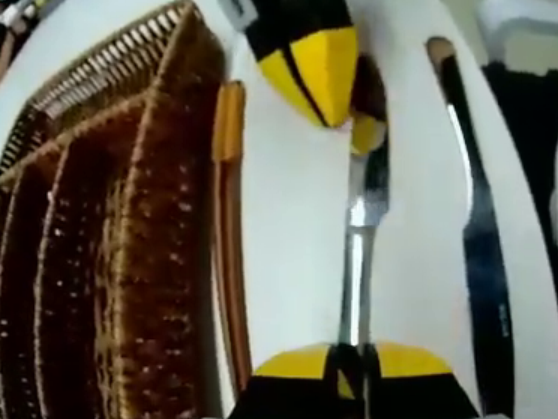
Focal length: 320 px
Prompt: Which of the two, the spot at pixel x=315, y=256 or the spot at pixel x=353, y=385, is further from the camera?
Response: spot at pixel x=315, y=256

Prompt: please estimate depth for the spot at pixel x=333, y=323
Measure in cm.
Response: 12.6

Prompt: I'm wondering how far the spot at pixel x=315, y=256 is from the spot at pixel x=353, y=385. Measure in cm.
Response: 5.9

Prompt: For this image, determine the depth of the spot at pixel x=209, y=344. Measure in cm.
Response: 14.0

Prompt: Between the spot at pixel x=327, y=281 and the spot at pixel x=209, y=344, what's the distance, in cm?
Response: 6.5

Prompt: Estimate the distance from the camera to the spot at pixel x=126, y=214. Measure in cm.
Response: 11.8

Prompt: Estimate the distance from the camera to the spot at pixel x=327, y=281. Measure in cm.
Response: 13.3

